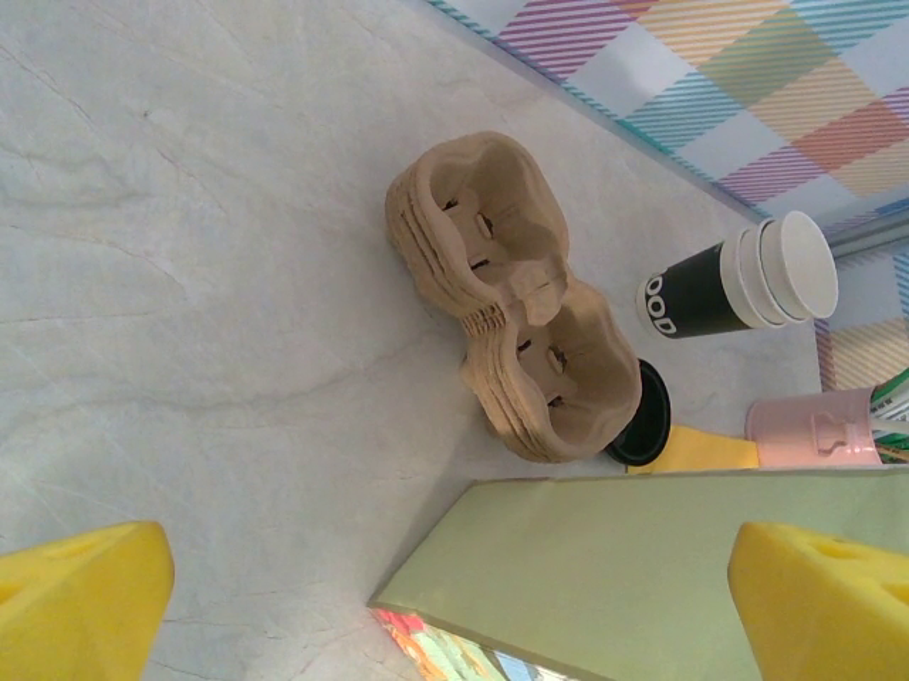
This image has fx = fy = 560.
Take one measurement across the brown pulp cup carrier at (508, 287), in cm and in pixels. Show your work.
Actual span ≈ 20.9 cm
Opposite edges: (436, 148), (595, 452)
Span in pixels = sqrt((595 - 436)^2 + (452 - 148)^2) = 343 px
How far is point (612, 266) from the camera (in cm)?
52.6
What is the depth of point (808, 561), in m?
0.075
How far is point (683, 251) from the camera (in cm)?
60.0
